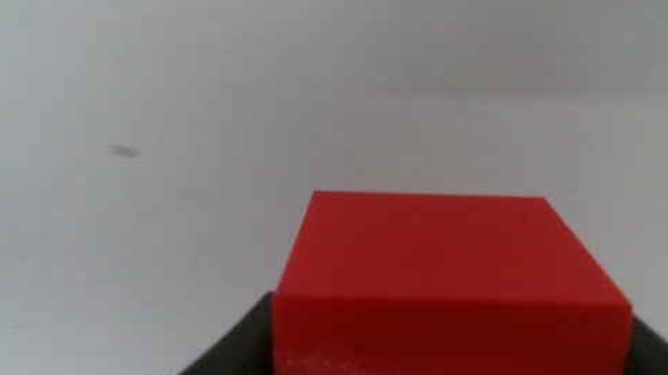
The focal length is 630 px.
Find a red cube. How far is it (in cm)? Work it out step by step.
Location: (448, 298)
Edges: (273, 307), (630, 307)
Span in pixels = 630 − 273 = 357 px
Actual span ≈ 5.0 cm
Distance from the camera = focal length × actual span / span in pixels = 630 × 5.0 / 357 = 8.8 cm
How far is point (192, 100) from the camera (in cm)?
19.6
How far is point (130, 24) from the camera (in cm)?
19.0
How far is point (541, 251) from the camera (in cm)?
10.7
